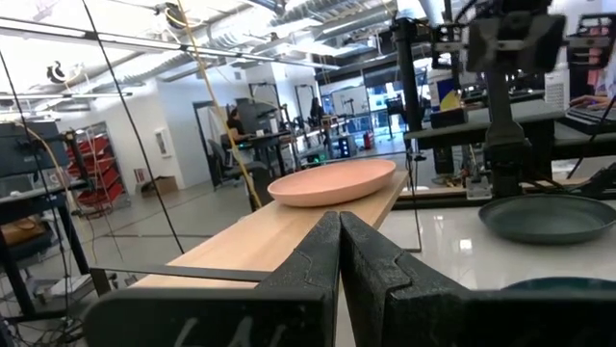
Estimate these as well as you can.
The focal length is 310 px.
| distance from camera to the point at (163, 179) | 559 cm. |
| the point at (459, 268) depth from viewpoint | 47 cm. |
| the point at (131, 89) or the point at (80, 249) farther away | The point at (131, 89). |
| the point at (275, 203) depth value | 47 cm. |
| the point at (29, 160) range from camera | 206 cm. |
